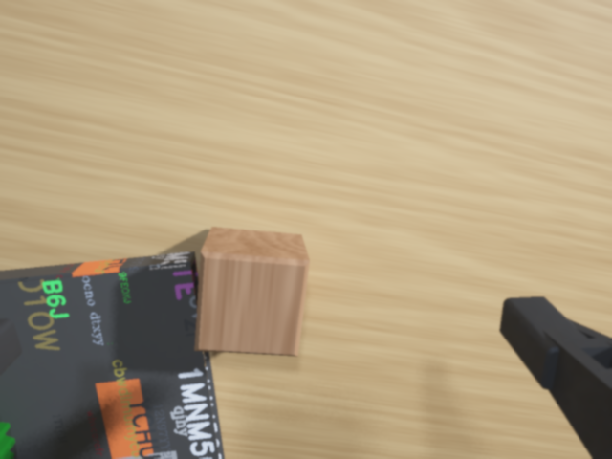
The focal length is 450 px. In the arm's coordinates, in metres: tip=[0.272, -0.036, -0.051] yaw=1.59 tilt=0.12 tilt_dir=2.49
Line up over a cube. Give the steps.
Cube: pixel (251, 292)
Going straight down, the gripper lands at: (260, 271)
Gap right in the image: about -0.003 m
Gap up in the image: about -0.006 m
Image right, in the arm's axes = (cos(yaw), sin(yaw)) = (cos(1.59), sin(1.59)) = (-0.019, 1.000)
Image up, in the arm's axes = (-sin(yaw), cos(yaw)) = (-1.000, -0.019)
Move = gap right * image right + gap up * image up = -0.003 * (-0.019, 1.000) + (-0.006) * (-1.000, -0.019) = (0.006, -0.003) m
Target = tip + move = (0.272, -0.036) + (0.006, -0.003) = (0.278, -0.039) m
Length of the move = sqrt(0.006^2 + (-0.003)^2) = 0.007 m
Lined up to begin with (within 0.02 m)? 0.007 < 0.02, so yes
